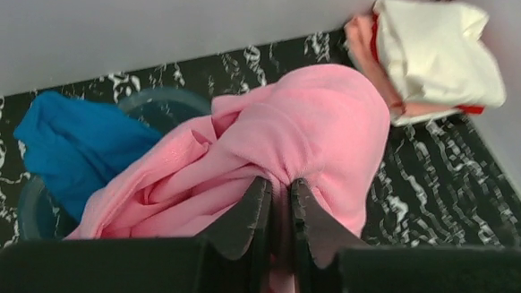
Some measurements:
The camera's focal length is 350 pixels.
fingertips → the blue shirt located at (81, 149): 32.3 cm.
